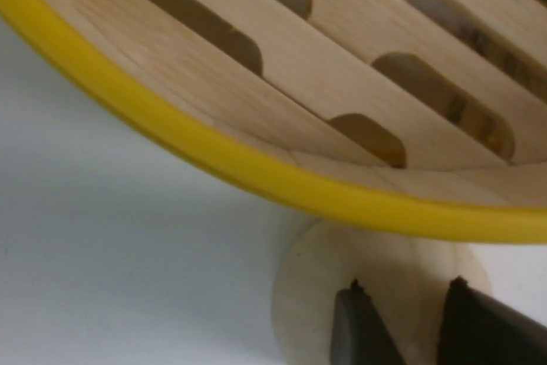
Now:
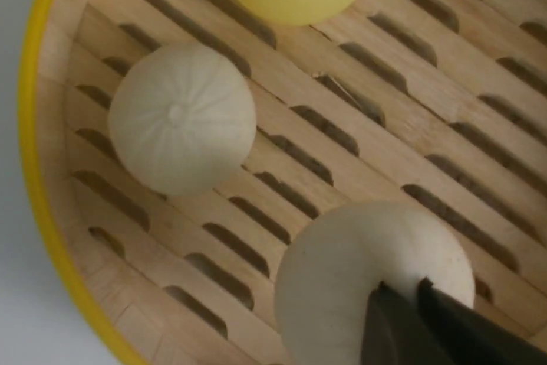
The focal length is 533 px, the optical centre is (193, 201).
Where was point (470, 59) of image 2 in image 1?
out of view
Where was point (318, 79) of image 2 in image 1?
out of view
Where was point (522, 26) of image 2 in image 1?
out of view
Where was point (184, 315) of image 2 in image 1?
[182, 25]
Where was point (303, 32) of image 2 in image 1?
out of view
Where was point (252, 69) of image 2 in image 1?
out of view
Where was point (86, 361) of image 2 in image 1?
[26, 152]
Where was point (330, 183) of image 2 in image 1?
out of view
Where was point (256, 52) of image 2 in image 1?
out of view
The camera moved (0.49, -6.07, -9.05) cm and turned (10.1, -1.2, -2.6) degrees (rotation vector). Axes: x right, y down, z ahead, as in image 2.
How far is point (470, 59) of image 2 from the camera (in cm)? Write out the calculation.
In image 1: out of view, so can't triangulate
Estimated depth ≈ 19.6 cm
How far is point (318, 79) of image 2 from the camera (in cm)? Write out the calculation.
In image 1: out of view, so can't triangulate
Estimated depth ≈ 20.1 cm
